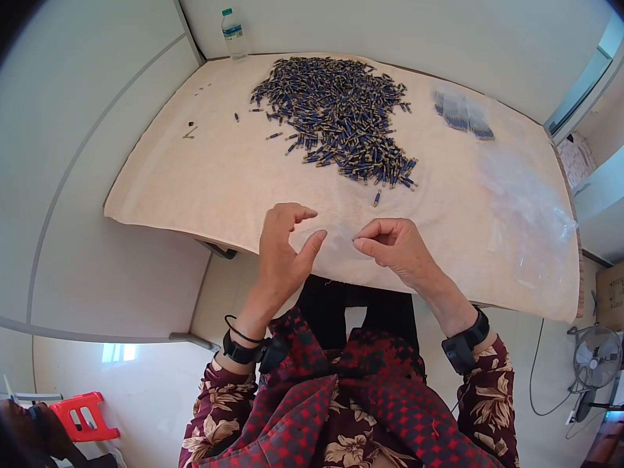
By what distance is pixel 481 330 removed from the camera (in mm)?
253

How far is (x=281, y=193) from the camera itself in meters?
0.453

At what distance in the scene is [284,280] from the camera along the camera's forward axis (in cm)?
28.5

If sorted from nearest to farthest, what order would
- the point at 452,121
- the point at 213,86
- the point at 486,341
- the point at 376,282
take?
1. the point at 486,341
2. the point at 376,282
3. the point at 452,121
4. the point at 213,86

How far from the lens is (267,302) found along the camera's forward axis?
0.288m

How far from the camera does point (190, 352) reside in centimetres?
99.8

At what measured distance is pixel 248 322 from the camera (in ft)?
0.978

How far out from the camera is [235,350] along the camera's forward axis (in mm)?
304

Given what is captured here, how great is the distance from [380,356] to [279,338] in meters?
0.232

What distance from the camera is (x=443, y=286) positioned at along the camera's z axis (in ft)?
0.862

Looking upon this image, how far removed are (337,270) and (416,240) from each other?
0.150 meters

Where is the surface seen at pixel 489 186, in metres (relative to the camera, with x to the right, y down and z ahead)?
(0.381, -0.106, 0.407)

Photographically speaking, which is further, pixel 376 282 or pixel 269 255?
pixel 376 282

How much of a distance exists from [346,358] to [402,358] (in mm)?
146

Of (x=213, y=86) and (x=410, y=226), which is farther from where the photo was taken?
(x=213, y=86)

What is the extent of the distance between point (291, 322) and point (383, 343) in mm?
231

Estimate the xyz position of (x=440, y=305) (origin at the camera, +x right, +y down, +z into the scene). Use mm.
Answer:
(170, 95, 275)

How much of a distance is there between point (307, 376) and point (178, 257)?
96.4 centimetres

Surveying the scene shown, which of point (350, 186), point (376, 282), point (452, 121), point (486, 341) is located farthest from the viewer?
point (452, 121)

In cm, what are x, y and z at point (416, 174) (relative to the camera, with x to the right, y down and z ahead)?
(21.4, -12.4, 45.0)

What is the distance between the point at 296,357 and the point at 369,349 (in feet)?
0.526

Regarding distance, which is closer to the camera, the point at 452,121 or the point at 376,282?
the point at 376,282

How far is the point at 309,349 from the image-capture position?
48.8cm
